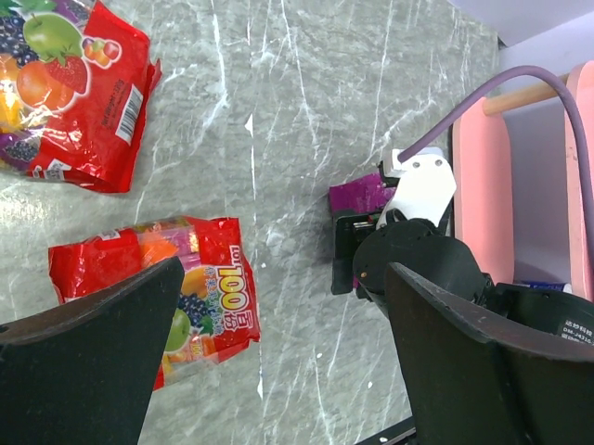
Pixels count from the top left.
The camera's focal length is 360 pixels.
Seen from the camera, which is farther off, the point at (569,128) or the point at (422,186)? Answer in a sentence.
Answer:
The point at (569,128) is further away.
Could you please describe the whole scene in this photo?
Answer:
Two red packets with colourful fruit pictures lie on a grey marble-patterned surface, and a pink container with a wooden rod stands at the right. A second robot arm with a purple cable reaches in near a purple item. Two dark gripper fingers show at the bottom of the view.
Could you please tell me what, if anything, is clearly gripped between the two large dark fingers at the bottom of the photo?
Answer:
Nothing is clearly gripped between those two fingers, which are spread apart.
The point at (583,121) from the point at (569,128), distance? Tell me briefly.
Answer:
Around 31 millimeters.
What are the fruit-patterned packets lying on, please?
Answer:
A grey marble-patterned surface
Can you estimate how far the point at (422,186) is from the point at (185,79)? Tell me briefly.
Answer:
264 millimeters or so.
